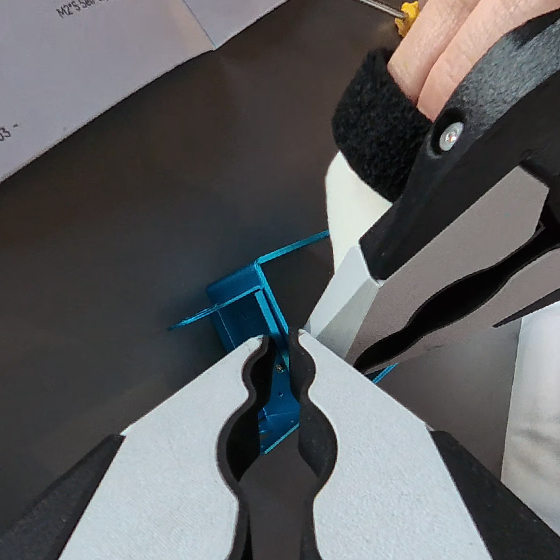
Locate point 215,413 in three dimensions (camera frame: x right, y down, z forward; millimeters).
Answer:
(-13, 28, 98)

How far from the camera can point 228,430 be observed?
93 mm

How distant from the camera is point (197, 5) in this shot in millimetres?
211

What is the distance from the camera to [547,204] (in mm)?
139

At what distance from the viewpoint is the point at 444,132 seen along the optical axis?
114mm

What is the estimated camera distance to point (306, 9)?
268mm

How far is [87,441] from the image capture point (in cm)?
12.6

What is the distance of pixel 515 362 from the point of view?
32.5 centimetres

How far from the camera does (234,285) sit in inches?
6.25

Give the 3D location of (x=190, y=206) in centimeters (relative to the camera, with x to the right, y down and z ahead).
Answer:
(-2.9, -2.1, 17.8)

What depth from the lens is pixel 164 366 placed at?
150 millimetres
